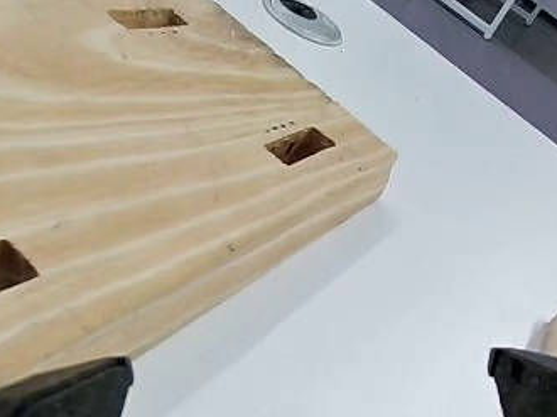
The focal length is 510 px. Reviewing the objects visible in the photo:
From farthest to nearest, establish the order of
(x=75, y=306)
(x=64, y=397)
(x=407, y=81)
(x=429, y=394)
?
(x=407, y=81)
(x=429, y=394)
(x=75, y=306)
(x=64, y=397)

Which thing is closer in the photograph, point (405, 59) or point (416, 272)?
point (416, 272)

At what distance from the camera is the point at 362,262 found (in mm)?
236

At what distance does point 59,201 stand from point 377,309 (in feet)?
0.417

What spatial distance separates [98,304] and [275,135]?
119mm

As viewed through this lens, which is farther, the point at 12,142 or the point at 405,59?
the point at 405,59

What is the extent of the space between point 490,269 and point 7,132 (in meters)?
0.224

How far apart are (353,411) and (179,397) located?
0.201 feet

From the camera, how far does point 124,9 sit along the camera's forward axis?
271 mm

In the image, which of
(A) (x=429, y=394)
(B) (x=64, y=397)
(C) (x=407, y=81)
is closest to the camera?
(B) (x=64, y=397)

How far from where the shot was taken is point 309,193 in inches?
8.38

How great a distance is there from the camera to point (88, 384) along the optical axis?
3.21 inches

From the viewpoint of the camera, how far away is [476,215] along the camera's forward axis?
30.3 centimetres

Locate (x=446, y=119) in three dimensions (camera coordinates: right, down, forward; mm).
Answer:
(123, -65, 385)

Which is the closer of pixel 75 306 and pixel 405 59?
pixel 75 306

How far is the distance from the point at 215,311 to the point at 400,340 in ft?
0.258

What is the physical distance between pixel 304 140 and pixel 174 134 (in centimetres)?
6.7

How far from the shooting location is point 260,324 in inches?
7.47

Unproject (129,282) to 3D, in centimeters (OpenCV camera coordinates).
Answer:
(-4.2, 2.1, 14.9)

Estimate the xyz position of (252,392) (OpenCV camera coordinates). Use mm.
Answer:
(-9, 62, 166)

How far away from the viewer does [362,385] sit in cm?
18.2

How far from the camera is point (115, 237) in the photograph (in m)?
0.159

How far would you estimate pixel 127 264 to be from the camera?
0.500 ft
